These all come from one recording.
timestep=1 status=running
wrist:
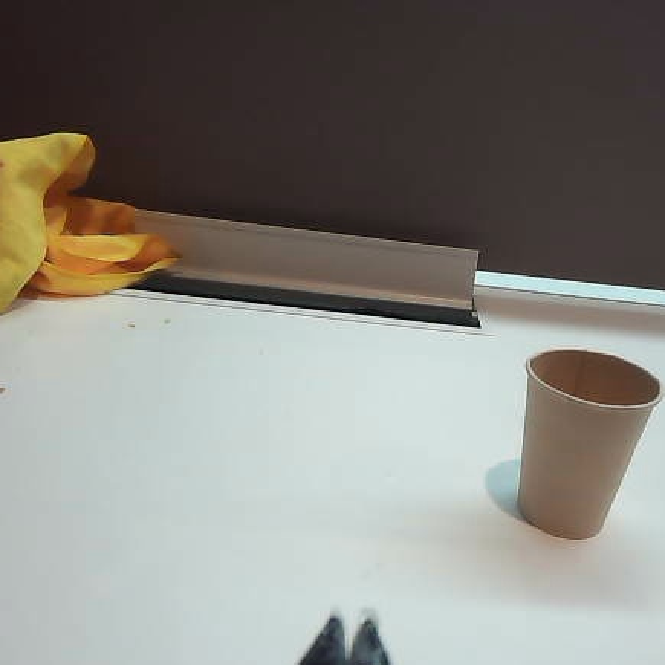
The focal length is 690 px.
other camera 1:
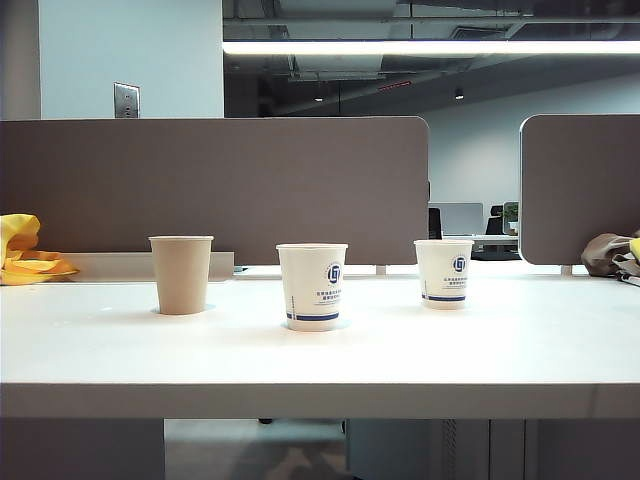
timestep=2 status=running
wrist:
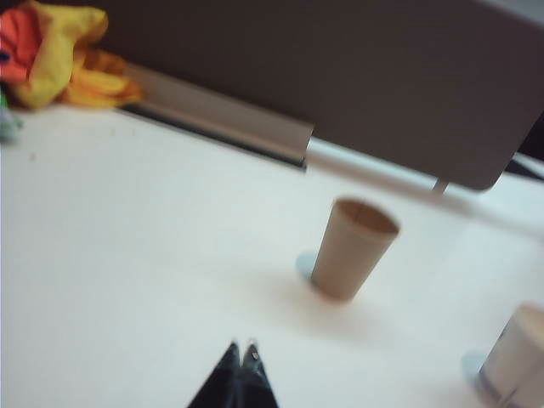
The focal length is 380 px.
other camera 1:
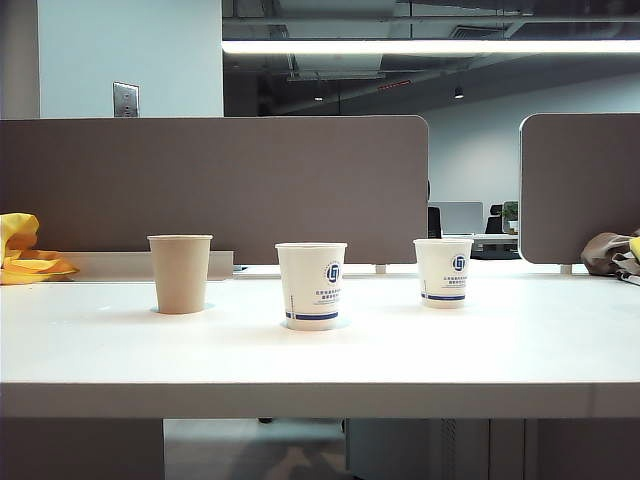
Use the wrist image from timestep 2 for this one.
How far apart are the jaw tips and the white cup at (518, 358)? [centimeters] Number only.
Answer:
34.5
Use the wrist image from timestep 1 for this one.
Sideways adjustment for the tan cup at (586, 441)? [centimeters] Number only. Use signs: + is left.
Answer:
-9.6
